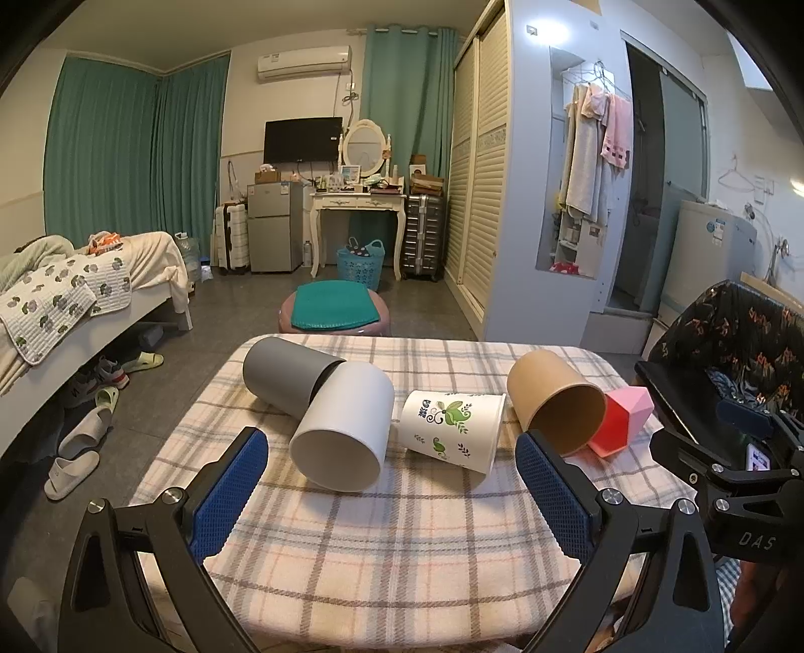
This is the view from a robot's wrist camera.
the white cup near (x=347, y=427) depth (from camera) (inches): 8
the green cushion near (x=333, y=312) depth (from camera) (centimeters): 65
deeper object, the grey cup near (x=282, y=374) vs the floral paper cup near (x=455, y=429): grey cup
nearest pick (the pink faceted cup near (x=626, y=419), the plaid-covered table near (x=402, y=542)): plaid-covered table
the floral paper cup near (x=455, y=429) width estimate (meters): 0.06
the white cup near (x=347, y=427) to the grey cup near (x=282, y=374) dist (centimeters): 10
